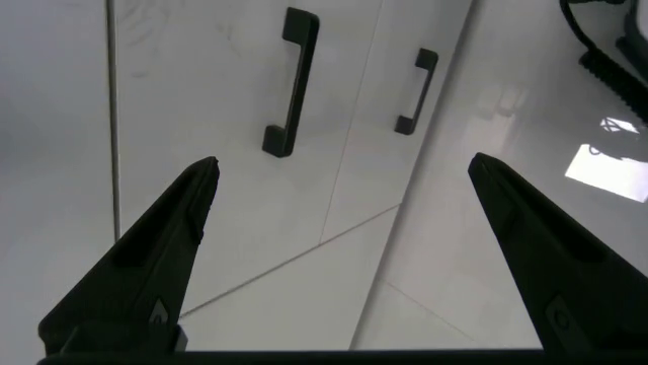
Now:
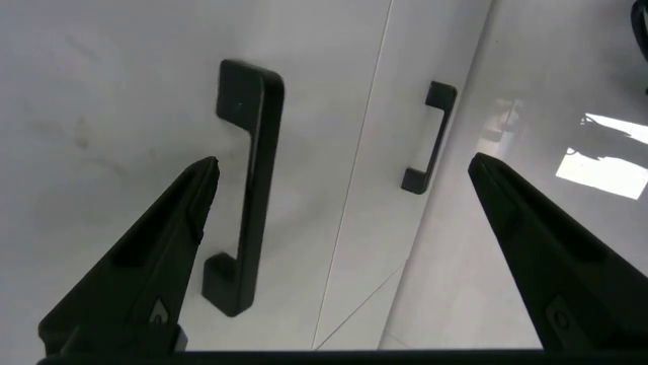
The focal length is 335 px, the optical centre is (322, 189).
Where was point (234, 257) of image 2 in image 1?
[283, 127]
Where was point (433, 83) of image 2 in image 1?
[422, 50]
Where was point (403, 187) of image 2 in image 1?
[396, 130]
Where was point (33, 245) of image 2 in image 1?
[208, 78]
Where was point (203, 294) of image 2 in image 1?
[262, 149]
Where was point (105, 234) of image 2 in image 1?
[232, 84]
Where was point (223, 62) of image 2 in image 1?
[288, 8]
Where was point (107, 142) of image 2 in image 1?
[240, 36]
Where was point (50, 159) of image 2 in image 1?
[220, 38]
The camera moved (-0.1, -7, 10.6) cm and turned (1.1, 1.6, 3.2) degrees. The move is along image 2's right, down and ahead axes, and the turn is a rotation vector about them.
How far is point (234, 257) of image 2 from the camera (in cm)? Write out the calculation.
Match in image 1: (283, 127)
Lens distortion: small
Corrected for the turn = (283, 127) rotated by (-1.1, -1.6, -3.2) degrees = (270, 136)
Disparity in y = 136 - 257 = -121 px
Pixels from centre = 136 - 189 = -53 px
Depth = (focal length * move down - pixels from centre * move ahead) / disparity = (335 * (-7) - (-53) * 10.6) / (-121) = (-2345 - (-561.8)) / (-121) = -1783.2 / (-121) = 14.7 cm
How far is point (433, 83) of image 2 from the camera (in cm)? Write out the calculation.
Match in image 1: (422, 50)
Lens distortion: small
Corrected for the turn = (422, 50) rotated by (-1.1, -1.6, -3.2) degrees = (404, 53)
Disparity in y = 53 - 83 = -30 px
Pixels from centre = 53 - 189 = -136 px
Depth = (focal length * move down - pixels from centre * move ahead) / disparity = (335 * (-7) - (-136) * 10.6) / (-30) = (-2345 - (-1441.6)) / (-30) = -903.4 / (-30) = 30.1 cm
